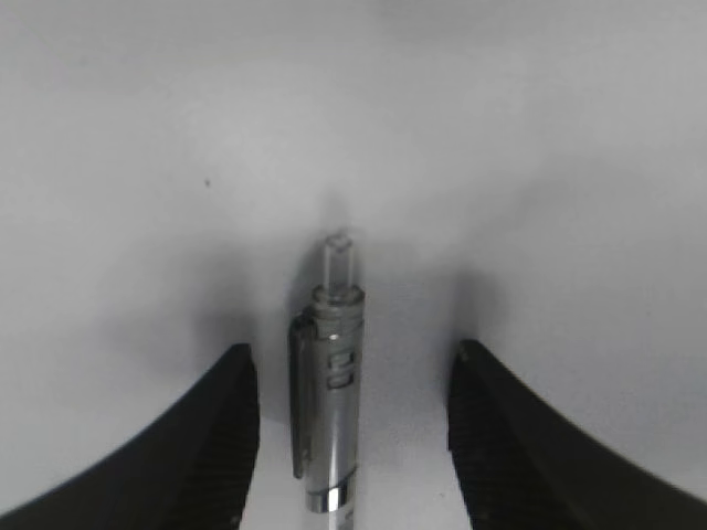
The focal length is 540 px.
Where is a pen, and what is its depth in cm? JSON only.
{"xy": [333, 410], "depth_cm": 11.5}
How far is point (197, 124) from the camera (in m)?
0.105
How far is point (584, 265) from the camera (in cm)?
11.0
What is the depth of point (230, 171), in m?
0.108
